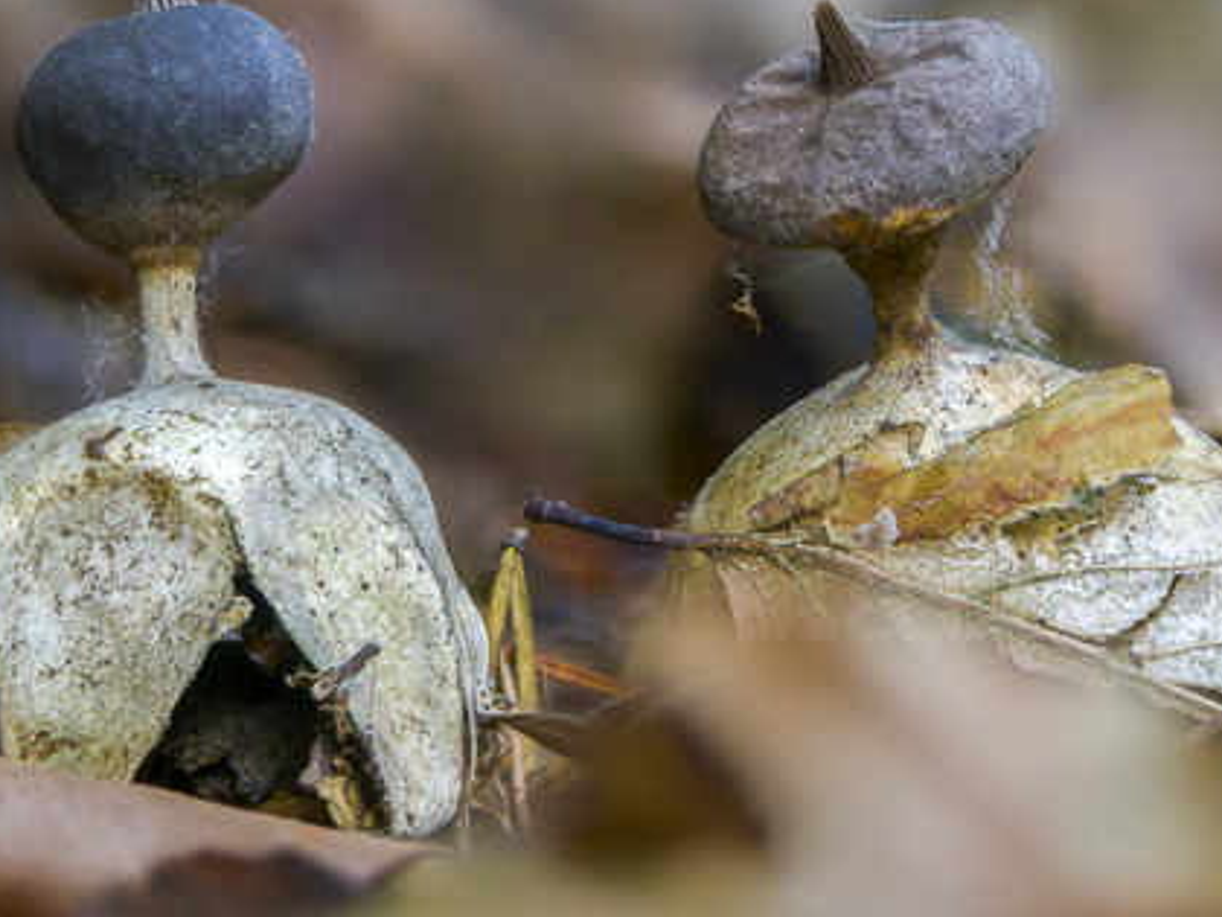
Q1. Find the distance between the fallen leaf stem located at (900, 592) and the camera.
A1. It's about 9.7 centimeters away.

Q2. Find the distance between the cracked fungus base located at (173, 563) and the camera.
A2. It's about 9.4 centimeters away.

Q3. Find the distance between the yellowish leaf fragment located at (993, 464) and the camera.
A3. It's about 10.2 centimeters away.

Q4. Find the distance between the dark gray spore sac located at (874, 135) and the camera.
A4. It's about 10.6 centimeters away.

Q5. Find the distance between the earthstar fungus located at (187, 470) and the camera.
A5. It's about 9.5 centimeters away.

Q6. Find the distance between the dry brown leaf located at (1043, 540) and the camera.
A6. It's about 10.0 centimeters away.

